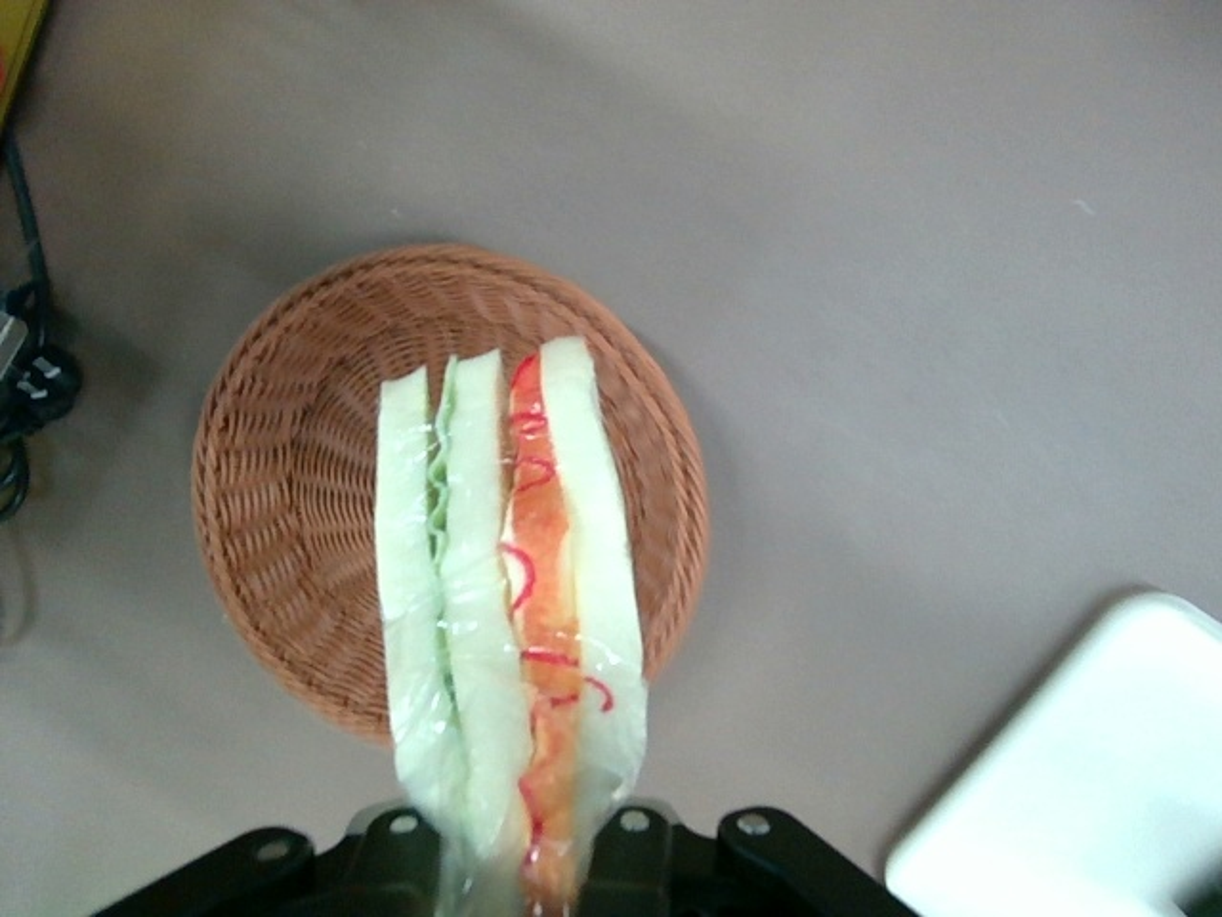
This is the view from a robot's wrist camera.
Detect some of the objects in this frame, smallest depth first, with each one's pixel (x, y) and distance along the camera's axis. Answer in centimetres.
1. black power cable: [41, 384]; 44.2 cm
2. brown wicker basket: [283, 474]; 45.1 cm

